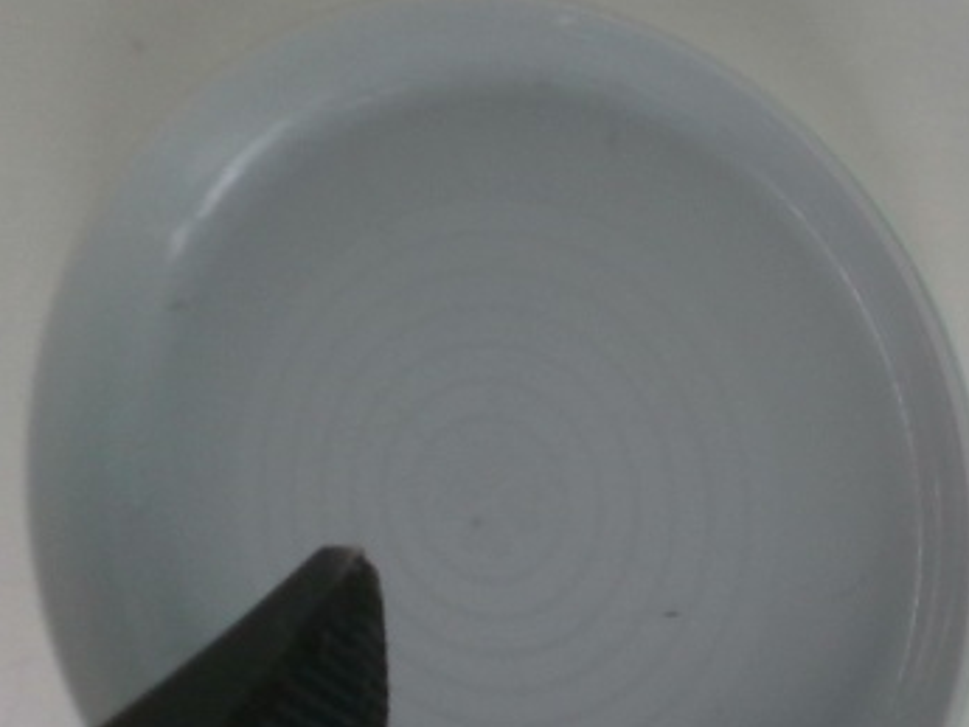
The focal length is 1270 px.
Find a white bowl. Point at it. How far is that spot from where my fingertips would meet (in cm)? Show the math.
Where the fingertips would meet: pixel (686, 649), depth ~ 11.9 cm
White bowl: pixel (498, 327), depth ~ 23.9 cm
Forward = object depth - fingertip depth = 23.9 - 11.9 = 12.0 cm
Right of the fingertips ~ -2.8 cm
Down from the fingertips ~ -2.8 cm
Total distance = sqrt(forward**2 + right**2 + down**2) = sqrt(12.0**2 + (-2.8)**2 + (-2.8)**2) = 12.6 cm
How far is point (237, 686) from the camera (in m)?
0.088
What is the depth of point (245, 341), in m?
0.244
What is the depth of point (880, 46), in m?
0.217
